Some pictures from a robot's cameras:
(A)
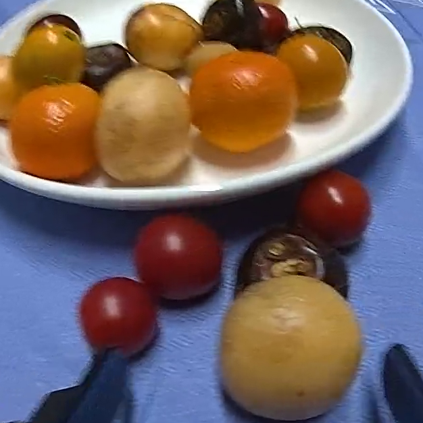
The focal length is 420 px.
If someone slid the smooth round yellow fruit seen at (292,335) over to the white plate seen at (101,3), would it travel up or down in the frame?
up
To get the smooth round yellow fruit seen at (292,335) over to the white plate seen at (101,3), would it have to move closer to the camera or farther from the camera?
farther
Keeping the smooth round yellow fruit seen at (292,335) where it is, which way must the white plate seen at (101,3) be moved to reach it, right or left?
right
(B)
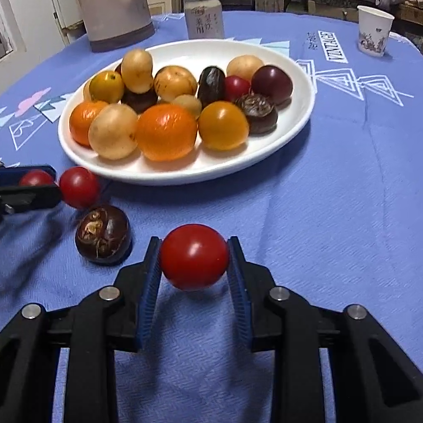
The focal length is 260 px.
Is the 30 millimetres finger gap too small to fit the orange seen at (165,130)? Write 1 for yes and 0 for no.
1
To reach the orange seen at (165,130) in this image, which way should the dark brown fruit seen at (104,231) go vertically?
up
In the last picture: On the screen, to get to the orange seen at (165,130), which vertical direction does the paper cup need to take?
down
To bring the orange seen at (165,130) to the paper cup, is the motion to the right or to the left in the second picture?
right
